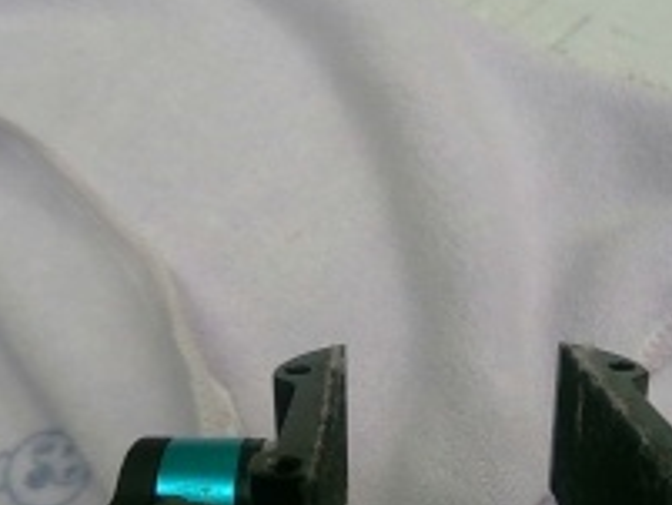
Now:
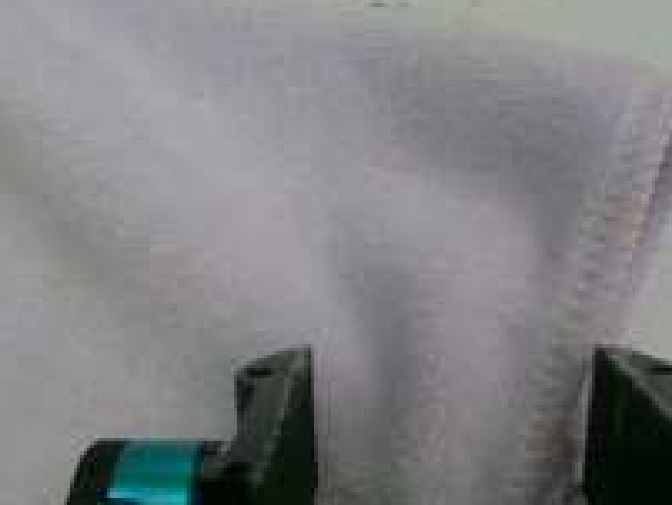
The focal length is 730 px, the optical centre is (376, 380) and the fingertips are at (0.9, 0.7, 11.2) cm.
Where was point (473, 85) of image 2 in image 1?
out of view
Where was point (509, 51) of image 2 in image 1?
out of view
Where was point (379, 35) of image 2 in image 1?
[630, 100]
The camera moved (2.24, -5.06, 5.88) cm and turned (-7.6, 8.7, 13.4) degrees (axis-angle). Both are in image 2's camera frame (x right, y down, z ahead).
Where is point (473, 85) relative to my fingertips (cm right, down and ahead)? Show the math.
In image 1: out of view, so can't triangulate
Depth ≈ 12.4 cm
Right of the camera = (x − centre x) × depth ÷ focal length = (473 − 376) × 12.4 ÷ 730 = 1.6 cm
Down from the camera = (y − centre y) × depth ÷ focal length = (85 − 380) × 12.4 ÷ 730 = -5.0 cm
Offset = (right, down, depth) − fingertips = (1.6, -5.0, 12.4) − (0.9, 0.7, 11.2) = (0.7, -5.7, 1.2) cm
Would closing now pinch that exact spot? no
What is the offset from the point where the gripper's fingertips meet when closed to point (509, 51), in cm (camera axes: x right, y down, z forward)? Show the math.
In image 1: out of view, so can't triangulate
Depth ≈ 12.3 cm
Right of the camera = (x − centre x) × depth ÷ focal length = (509 − 376) × 12.3 ÷ 730 = 2.2 cm
Down from the camera = (y − centre y) × depth ÷ focal length = (51 − 380) × 12.3 ÷ 730 = -5.5 cm
Offset = (right, down, depth) − fingertips = (2.2, -5.5, 12.3) − (0.9, 0.7, 11.2) = (1.3, -6.2, 1.1) cm
Would closing now pinch that exact spot? no
